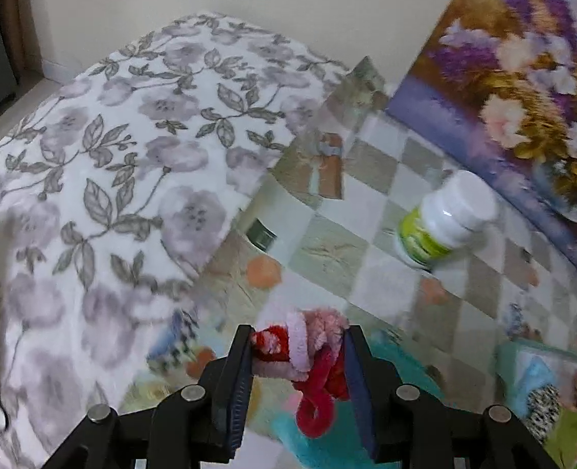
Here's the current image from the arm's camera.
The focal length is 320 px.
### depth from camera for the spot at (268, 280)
0.257 m.

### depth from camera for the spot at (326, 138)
0.346 m.

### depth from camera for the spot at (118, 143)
0.286 m.

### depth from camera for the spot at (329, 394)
0.110 m.

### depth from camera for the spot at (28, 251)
0.212 m.

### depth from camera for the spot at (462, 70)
0.327 m.

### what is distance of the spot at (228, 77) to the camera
0.371 m.

